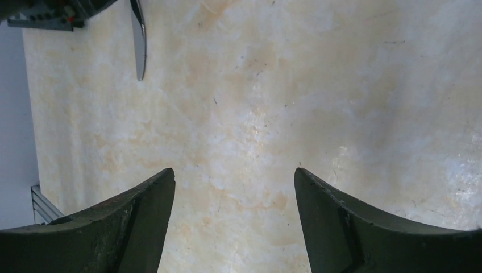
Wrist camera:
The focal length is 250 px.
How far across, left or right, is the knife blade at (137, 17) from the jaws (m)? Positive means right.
-0.130
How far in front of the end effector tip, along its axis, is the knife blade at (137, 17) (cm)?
24.6
